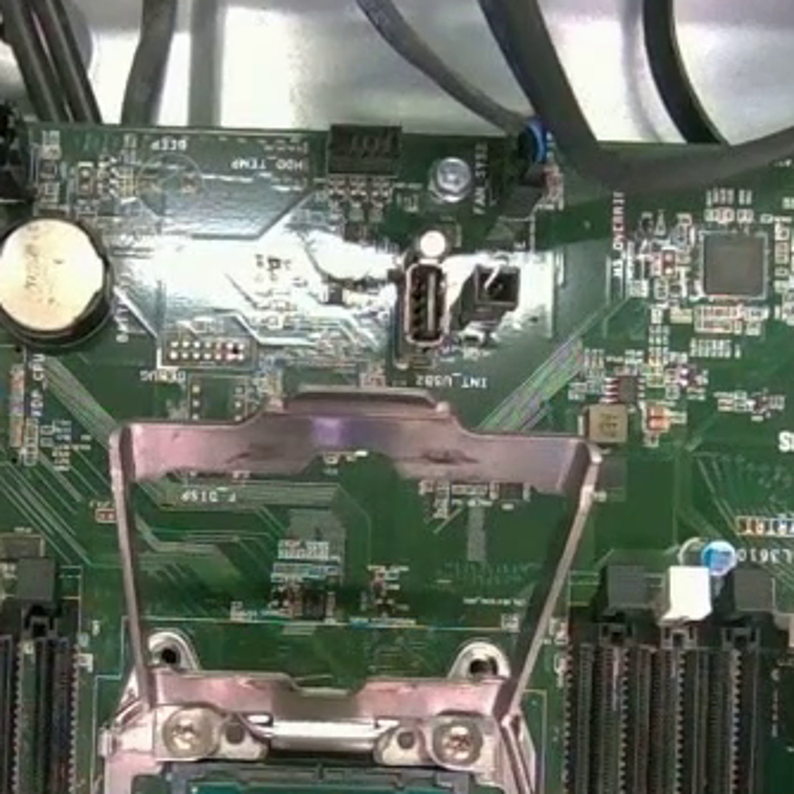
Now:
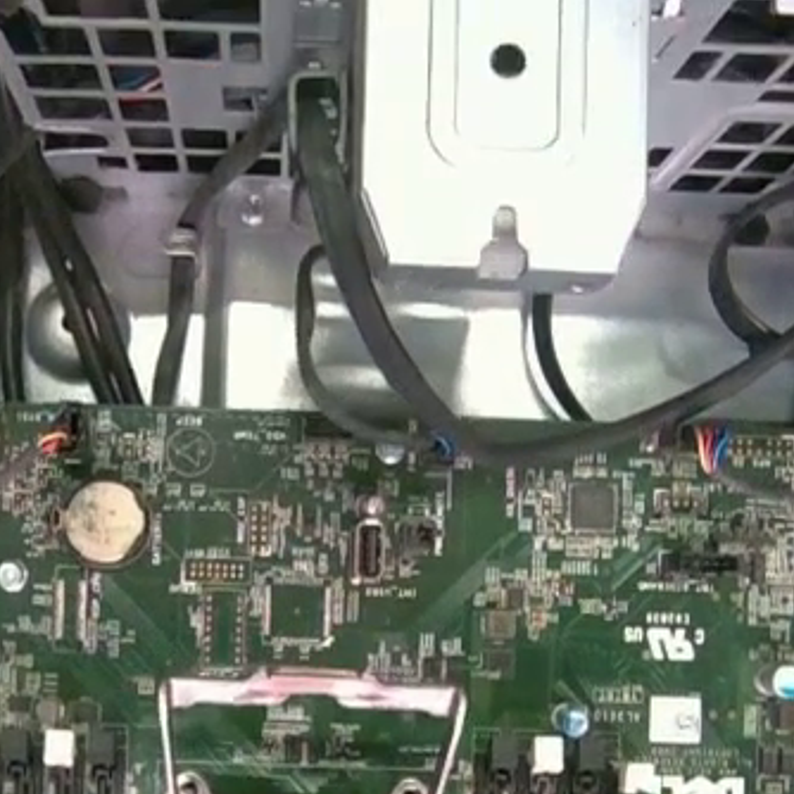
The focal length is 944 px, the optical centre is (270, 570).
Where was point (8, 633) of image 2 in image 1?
out of view
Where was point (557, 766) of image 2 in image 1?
[701, 609]
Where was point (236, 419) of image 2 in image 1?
[234, 143]
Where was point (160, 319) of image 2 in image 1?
[131, 36]
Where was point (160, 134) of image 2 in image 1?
out of view
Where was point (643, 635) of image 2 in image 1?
out of view
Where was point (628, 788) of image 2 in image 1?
out of view
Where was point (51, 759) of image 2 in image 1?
out of view
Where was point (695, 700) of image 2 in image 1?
out of view
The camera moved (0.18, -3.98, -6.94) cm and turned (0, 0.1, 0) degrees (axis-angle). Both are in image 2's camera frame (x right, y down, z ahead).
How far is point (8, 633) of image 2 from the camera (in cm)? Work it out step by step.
Same point in image 1: out of view, so can't triangulate
Depth ≈ 23.9 cm
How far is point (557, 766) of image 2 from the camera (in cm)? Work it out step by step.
Same point in image 1: (701, 609)
Lens distortion: small
Without the rotation = (701, 609) rotated by (0, -0.1, 0) degrees = (699, 609)
Disparity in y = 609 - 766 = -157 px
Pixels from centre = 609 - 570 = 39 px
Depth = (focal length × move down - pixels from centre × move ahead) / disparity = (944 × (-3.98) - 39 × (-6.94)) / (-157) = (-3757.12 - (-270.66)) / (-157) = -3486.46 / (-157) = 22.2 cm
